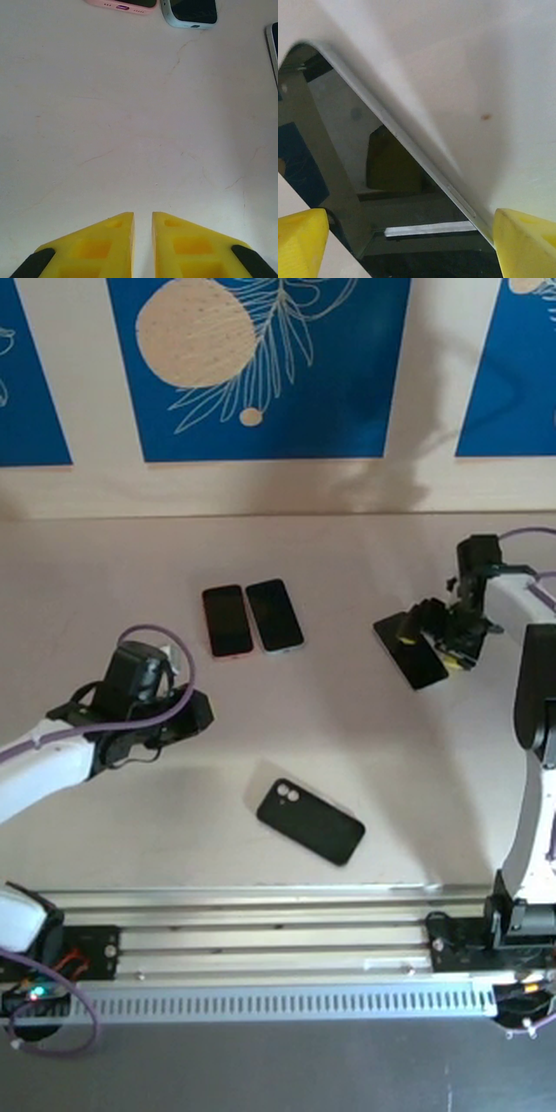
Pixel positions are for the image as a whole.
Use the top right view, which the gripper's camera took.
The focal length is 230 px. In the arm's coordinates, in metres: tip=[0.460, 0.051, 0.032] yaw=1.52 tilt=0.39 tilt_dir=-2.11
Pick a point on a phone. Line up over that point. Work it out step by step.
Phone: at (339, 162)
Going straight down, the gripper lands at: (418, 206)
Gap right in the image ≈ -0.040 m
Gap up in the image ≈ 0.016 m
Image right, in the arm's axes = (cos(yaw), sin(yaw)) = (cos(1.52), sin(1.52)) = (0.051, 0.999)
Image up, in the arm's axes = (-sin(yaw), cos(yaw)) = (-0.999, 0.051)
Move = gap right × image right + gap up × image up = -0.040 × (0.051, 0.999) + 0.016 × (-0.999, 0.051) = (-0.018, -0.039) m
New position = tip + move = (0.460, 0.051) + (-0.018, -0.039) = (0.442, 0.012) m
Distance to move = √((-0.018)² + (-0.039)²) = 0.043 m
Already lined up (within 0.02 m)? 0.043 ≥ 0.02, so no
